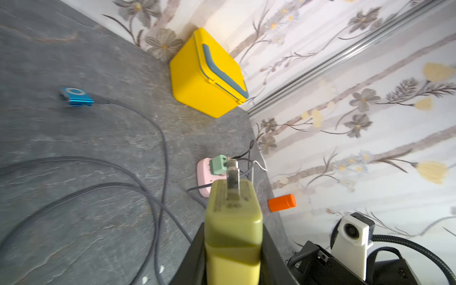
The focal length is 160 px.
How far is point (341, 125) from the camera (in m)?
0.75
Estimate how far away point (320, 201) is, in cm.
77.1
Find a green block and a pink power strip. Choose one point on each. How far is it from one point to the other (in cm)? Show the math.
Green block: at (217, 163), depth ≈ 43.0 cm
Pink power strip: at (205, 177), depth ≈ 42.1 cm
Gap across the image ≈ 4.6 cm
Depth gap = 43.0 - 42.1 = 0.9 cm
Distance = √(gap across the image² + depth gap²) = √(4.6² + 0.9²) = 4.7 cm
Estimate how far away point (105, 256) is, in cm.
23.3
